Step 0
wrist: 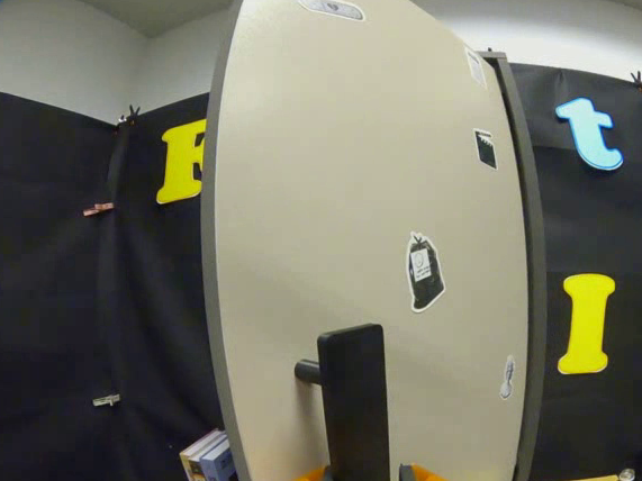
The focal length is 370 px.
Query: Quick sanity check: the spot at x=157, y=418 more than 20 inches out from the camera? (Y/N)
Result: Y.
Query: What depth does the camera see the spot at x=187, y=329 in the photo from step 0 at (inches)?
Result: Approximately 38.2 inches.
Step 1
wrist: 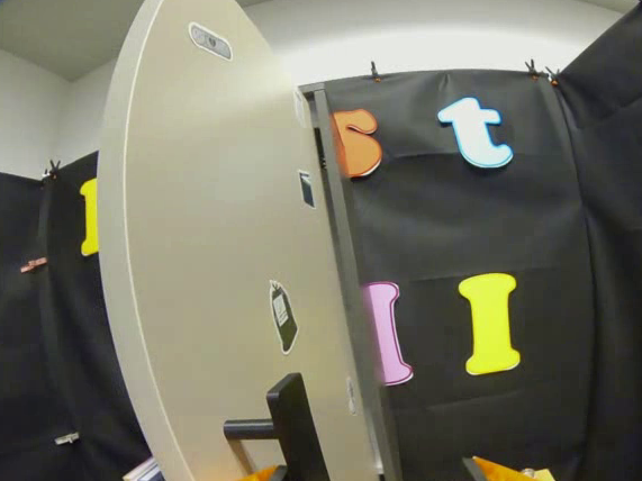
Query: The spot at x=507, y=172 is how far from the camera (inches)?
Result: Approximately 37.3 inches.
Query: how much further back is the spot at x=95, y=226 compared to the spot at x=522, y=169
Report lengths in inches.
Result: Approximately 6.4 inches.
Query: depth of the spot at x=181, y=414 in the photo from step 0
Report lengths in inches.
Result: Approximately 37.0 inches.
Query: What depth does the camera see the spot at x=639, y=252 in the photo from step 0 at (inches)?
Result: Approximately 29.8 inches.
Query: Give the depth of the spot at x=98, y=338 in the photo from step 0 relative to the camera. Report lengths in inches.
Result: Approximately 37.9 inches.
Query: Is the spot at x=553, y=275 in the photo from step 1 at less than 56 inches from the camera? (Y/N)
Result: Y.
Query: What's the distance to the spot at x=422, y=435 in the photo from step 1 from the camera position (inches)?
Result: Approximately 35.2 inches.
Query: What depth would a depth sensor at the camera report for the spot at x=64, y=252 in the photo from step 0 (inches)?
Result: Approximately 36.9 inches.
